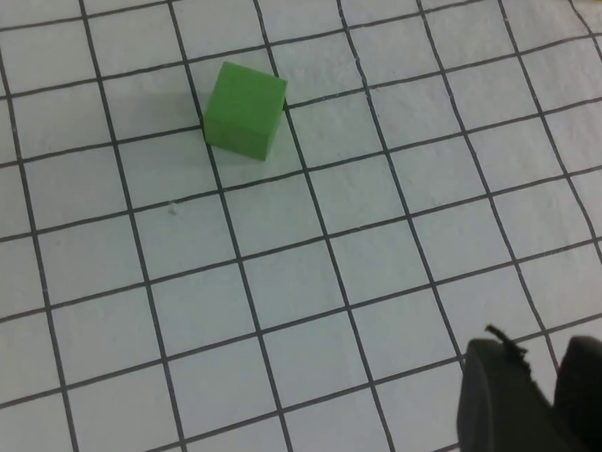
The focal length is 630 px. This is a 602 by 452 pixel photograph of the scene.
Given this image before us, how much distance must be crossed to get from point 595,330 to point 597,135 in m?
0.119

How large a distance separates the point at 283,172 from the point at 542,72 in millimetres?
176

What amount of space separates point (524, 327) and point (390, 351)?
7.6 centimetres

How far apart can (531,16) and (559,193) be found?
12.0 centimetres

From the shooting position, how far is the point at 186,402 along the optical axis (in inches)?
12.24

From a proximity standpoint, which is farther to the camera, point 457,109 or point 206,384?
point 457,109

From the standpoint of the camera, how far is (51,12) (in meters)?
0.364

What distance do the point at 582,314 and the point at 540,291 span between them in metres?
0.026

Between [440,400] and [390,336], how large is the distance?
4.1cm

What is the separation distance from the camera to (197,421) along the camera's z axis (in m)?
0.309

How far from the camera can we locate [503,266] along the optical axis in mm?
353

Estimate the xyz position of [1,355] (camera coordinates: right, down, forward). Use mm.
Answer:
(-146, 63, 307)

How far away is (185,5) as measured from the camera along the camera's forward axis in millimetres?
377

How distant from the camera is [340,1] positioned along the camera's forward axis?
0.392 metres

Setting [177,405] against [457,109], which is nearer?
[177,405]

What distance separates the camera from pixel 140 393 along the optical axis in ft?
1.016

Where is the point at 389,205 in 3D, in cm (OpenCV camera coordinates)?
(5.0, -1.2, 35.6)

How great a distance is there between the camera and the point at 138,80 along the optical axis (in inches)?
14.14

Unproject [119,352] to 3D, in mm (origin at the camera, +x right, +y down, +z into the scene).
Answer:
(-90, 63, 314)

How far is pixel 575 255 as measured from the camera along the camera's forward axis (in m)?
0.361
